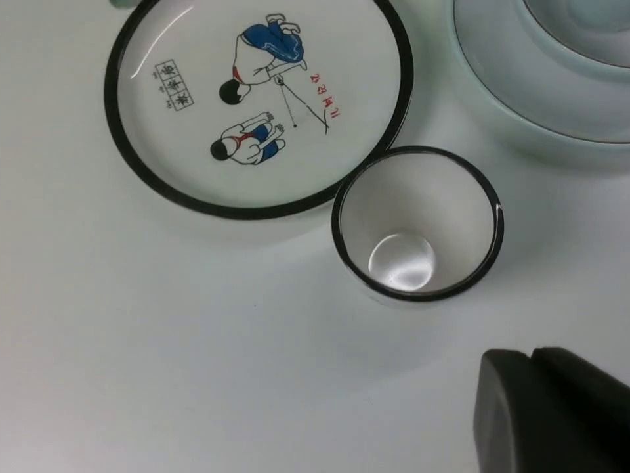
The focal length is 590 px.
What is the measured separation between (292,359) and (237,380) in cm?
3.3

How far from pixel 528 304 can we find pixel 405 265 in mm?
71

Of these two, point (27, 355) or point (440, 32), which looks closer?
point (27, 355)

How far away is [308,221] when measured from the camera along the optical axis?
35.6cm

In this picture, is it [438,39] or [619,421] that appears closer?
[619,421]

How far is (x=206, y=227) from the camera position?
358 mm

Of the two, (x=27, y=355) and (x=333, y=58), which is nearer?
(x=27, y=355)

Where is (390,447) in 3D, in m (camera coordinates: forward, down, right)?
(0.316, 0.112, 0.040)

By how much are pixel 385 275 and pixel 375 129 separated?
0.290ft

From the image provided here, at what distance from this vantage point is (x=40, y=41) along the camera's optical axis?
0.40 metres

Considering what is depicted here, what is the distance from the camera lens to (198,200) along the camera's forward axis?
34.6cm

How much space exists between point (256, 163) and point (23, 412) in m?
0.20

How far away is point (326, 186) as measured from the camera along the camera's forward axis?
0.35 metres

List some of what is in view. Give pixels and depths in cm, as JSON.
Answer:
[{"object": "black-rimmed cup", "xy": [419, 219], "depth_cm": 32.4}]

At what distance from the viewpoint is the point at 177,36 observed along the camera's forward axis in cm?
38.6

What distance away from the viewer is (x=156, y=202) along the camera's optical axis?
365mm

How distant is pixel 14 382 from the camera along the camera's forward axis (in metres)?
0.34

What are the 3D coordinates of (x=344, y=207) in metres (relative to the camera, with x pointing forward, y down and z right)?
(0.278, -0.014, 0.014)
